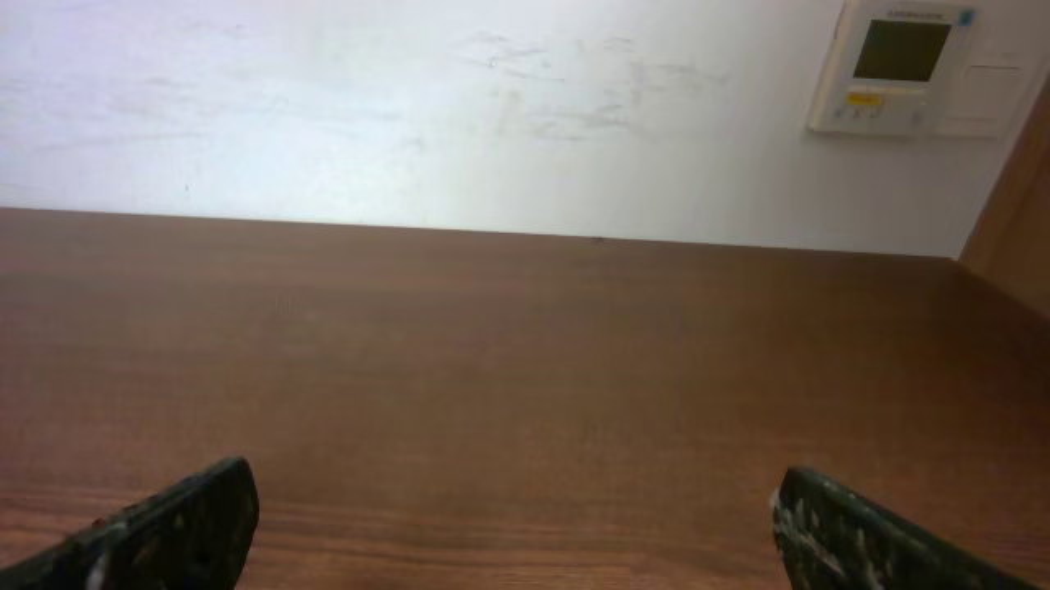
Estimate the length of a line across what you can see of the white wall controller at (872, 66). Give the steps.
Physical size ≈ 13.6 cm
Edges: (825, 62), (956, 73)
Size in pixels = sqrt((956 - 825)^2 + (73 - 62)^2) = 131 px
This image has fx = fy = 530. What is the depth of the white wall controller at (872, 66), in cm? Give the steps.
Depth = focal length * physical size / size in pixels = 530 * 13.6 / 131 = 55.0 cm
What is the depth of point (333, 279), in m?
0.504
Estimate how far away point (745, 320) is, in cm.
49.0
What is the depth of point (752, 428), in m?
0.364
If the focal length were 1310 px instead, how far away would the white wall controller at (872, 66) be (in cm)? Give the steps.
Depth = focal length * physical size / size in pixels = 1310 * 13.6 / 131 = 136.0 cm
